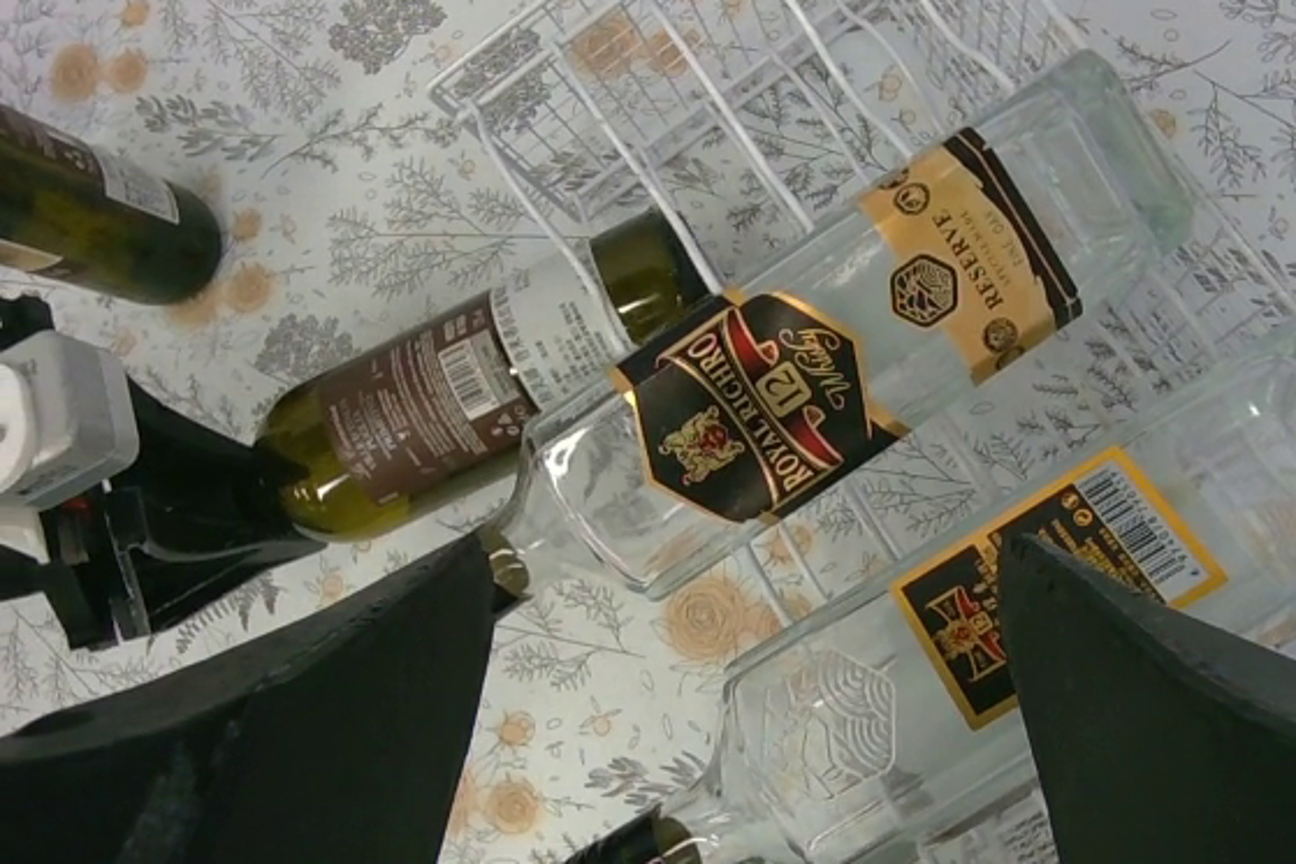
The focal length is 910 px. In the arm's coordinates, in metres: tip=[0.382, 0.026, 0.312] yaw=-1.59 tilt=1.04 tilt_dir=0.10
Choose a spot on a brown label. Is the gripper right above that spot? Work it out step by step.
Brown label: pixel (981, 276)
Spot straight below the gripper: (875, 579)
Gap right in the image ≈ 0.046 m
Gap up in the image ≈ 0.079 m
Image right, in the arm's axes = (cos(yaw), sin(yaw)) = (cos(-1.59), sin(-1.59)) = (-0.019, -1.000)
Image up, in the arm's axes = (-sin(yaw), cos(yaw)) = (1.000, -0.019)
Move = gap right · image right + gap up · image up = 0.046 · (-0.019, -1.000) + 0.079 · (1.000, -0.019) = (0.078, -0.048) m
New position = tip + move = (0.382, 0.026) + (0.078, -0.048) = (0.460, -0.022) m
Length of the move = √(0.078² + (-0.048)²) = 0.092 m
Lined up (within 0.02 m)? 0.092 ≥ 0.02, so no
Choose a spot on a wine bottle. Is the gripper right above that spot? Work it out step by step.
Wine bottle: pixel (413, 422)
Spot straight below the gripper: (875, 579)
Gap right in the image ≈ -0.168 m
Gap up in the image ≈ 0.061 m
Image right, in the arm's axes = (cos(yaw), sin(yaw)) = (cos(-1.59), sin(-1.59)) = (-0.019, -1.000)
Image up, in the arm's axes = (-sin(yaw), cos(yaw)) = (1.000, -0.019)
Move = gap right · image right + gap up · image up = -0.168 · (-0.019, -1.000) + 0.061 · (1.000, -0.019) = (0.064, 0.167) m
New position = tip + move = (0.382, 0.026) + (0.064, 0.167) = (0.446, 0.193) m
Length of the move = √(0.064² + 0.167²) = 0.179 m
Lined up (within 0.02 m)? 0.179 ≥ 0.02, so no
